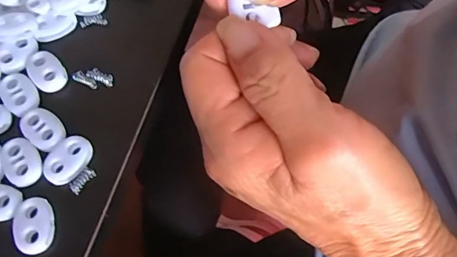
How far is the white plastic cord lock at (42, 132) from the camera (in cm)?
19.4
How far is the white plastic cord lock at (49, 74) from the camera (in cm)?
20.9
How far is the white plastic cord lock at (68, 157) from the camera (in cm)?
18.9
